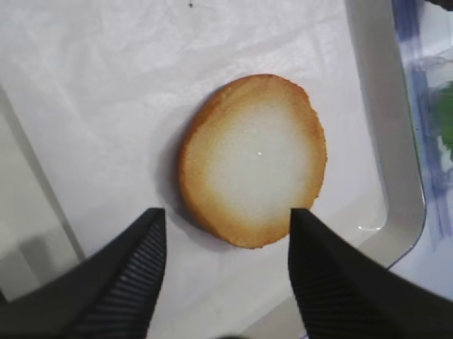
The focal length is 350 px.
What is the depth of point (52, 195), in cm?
16.1
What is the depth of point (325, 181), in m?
0.244
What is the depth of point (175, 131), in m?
0.186
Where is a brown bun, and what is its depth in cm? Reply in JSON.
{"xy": [253, 155], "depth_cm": 19.2}
